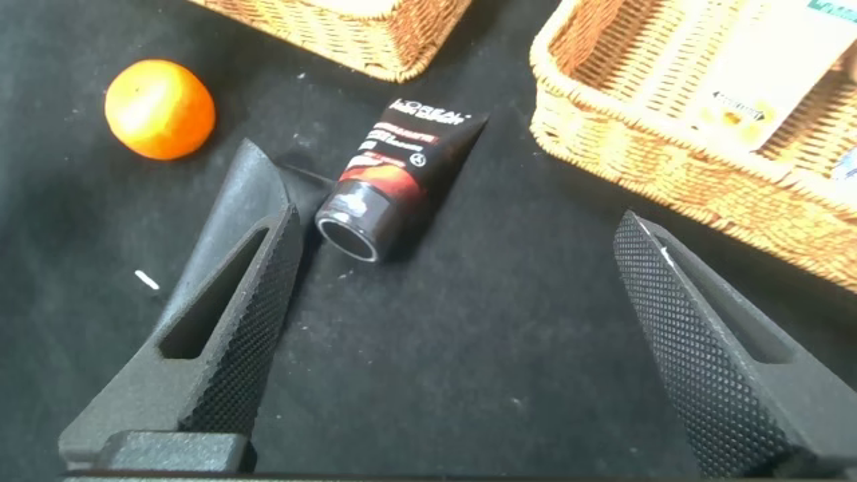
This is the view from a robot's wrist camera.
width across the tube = 5.2 cm
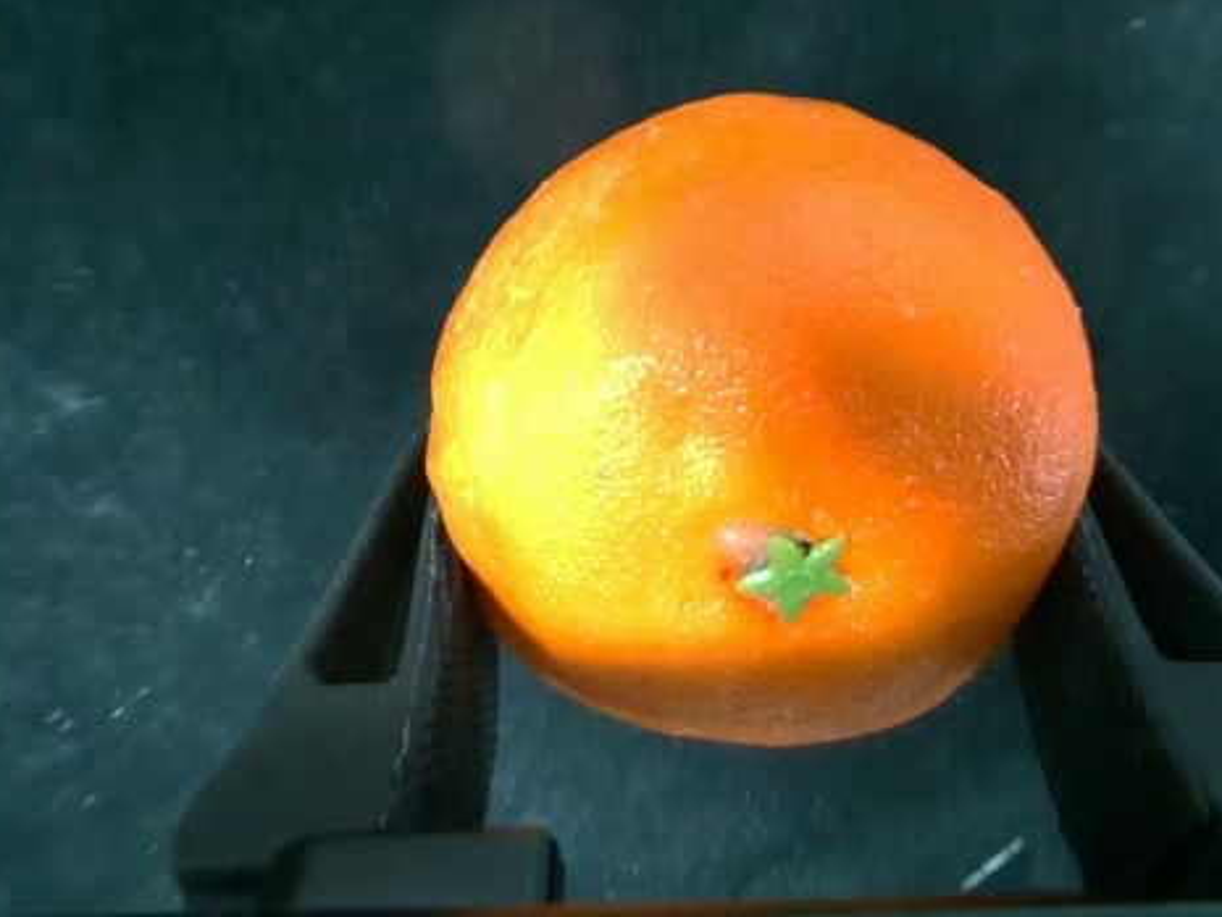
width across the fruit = 6.6 cm
